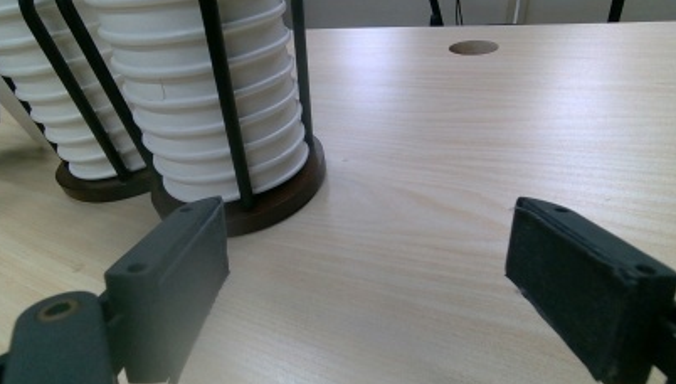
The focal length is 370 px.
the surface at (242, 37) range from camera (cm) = 15.4
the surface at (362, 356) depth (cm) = 13.4
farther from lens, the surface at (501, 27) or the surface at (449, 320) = surface at (501, 27)
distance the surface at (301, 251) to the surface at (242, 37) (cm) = 10.1
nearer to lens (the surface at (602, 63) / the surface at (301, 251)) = surface at (301, 251)
